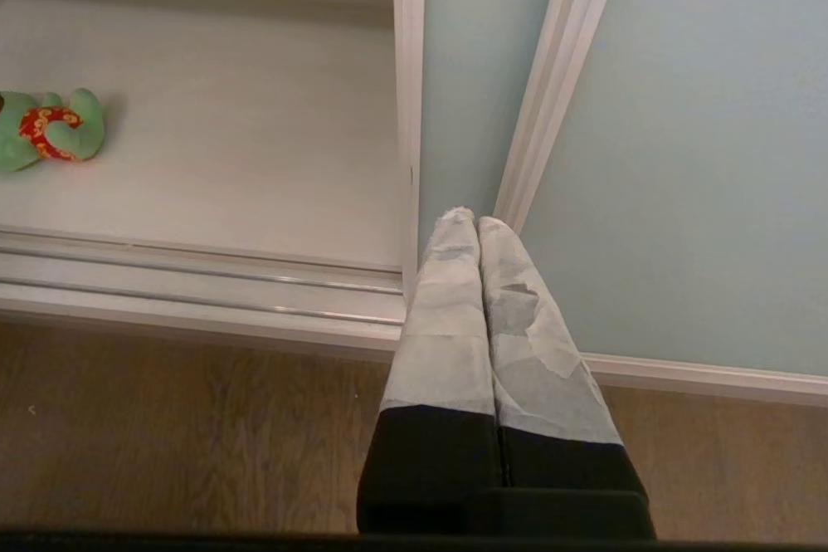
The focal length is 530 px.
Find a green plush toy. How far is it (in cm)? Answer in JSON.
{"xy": [12, 130], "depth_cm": 69.9}
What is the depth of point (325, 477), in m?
0.675
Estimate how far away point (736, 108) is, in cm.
28.1
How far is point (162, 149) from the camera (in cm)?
77.9
